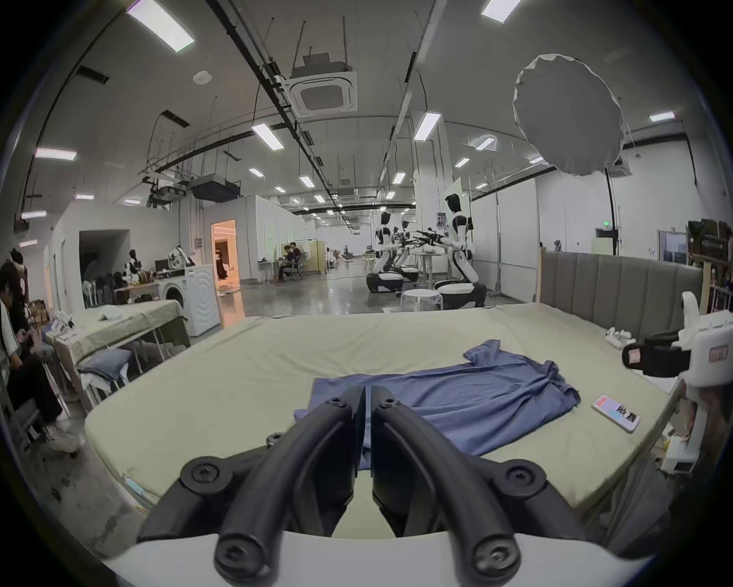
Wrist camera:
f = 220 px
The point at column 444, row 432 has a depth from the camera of 1.1 ft.
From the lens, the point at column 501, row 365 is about 1.8 ft away.
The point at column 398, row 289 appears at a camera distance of 13.6 ft.
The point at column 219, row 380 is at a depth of 1.8 ft.
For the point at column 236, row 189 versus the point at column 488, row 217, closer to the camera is the point at column 488, row 217.
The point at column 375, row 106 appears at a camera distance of 15.6 ft.
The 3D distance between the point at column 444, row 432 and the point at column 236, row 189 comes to 27.3 ft.
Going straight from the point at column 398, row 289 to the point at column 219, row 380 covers 12.5 ft.
